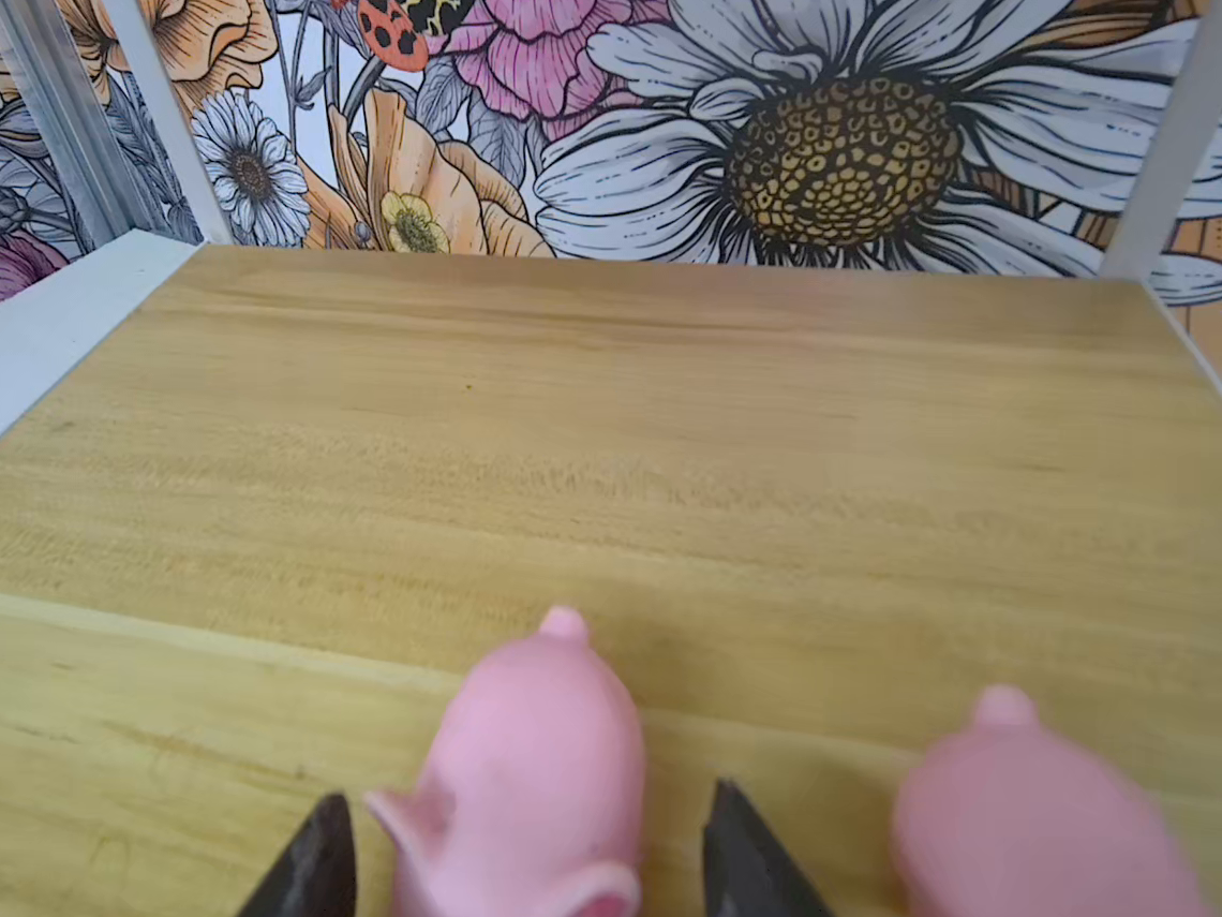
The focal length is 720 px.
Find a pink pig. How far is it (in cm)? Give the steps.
Location: (517, 826)
Opposite edges: (375, 816), (641, 816)
Size in the image = 641 - 375 = 266 px
True size: about 3.2 cm
Distance = focal length * true size / size in the image = 720 * 3.2 / 266 = 8.7 cm
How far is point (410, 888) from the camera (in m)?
0.083
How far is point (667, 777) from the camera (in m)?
0.112
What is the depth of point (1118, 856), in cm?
7.7
